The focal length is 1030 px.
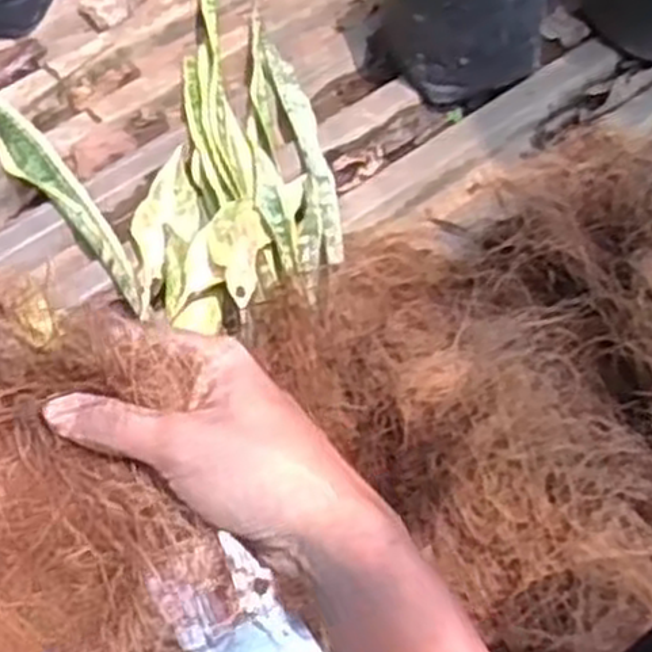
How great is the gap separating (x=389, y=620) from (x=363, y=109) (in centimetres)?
71.8

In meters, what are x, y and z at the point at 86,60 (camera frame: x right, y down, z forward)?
(-0.254, -0.282, 1.065)

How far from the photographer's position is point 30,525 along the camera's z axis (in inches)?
16.12

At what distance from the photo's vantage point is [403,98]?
3.421 feet

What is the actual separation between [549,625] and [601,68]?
1.977 feet

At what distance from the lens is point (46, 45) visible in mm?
1075

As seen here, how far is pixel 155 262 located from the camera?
91.5 cm

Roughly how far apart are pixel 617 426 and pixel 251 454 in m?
0.381

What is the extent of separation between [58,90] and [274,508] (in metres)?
0.757

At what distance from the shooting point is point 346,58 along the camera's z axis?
3.519 feet

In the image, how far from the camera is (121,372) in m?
0.424

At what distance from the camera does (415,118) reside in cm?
103.3

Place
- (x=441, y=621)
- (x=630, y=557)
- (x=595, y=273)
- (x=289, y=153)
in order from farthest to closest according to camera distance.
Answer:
(x=289, y=153) > (x=595, y=273) > (x=630, y=557) > (x=441, y=621)

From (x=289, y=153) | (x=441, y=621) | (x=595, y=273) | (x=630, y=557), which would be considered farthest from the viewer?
(x=289, y=153)

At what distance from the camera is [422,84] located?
101.7 centimetres

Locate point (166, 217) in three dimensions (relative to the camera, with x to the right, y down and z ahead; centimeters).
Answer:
(-14.9, -10.1, 94.7)

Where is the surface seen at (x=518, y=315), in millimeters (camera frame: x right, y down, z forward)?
(136, -9, 758)

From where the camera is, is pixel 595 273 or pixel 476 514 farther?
pixel 595 273

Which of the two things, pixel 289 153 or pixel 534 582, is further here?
pixel 289 153

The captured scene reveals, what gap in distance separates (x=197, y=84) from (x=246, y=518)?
0.690 metres

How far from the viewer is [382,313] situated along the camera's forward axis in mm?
771

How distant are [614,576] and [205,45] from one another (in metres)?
0.654

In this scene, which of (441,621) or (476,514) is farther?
(476,514)
